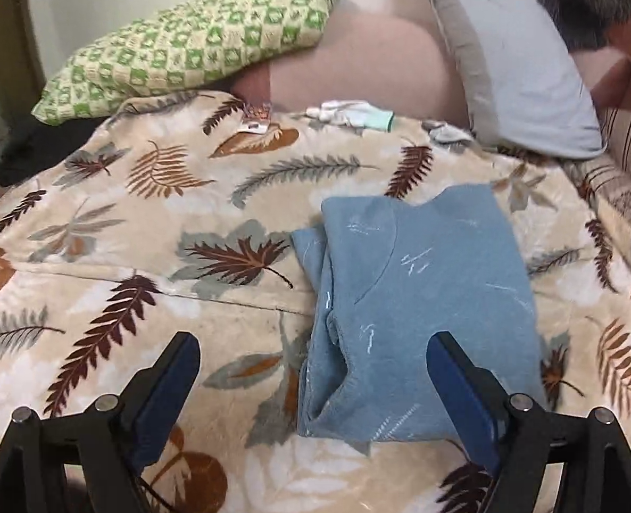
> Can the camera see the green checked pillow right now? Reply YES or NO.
YES
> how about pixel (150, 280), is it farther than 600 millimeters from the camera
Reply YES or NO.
NO
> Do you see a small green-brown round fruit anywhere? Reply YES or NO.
NO
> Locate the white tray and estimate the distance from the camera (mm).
I don't see any white tray in this image.
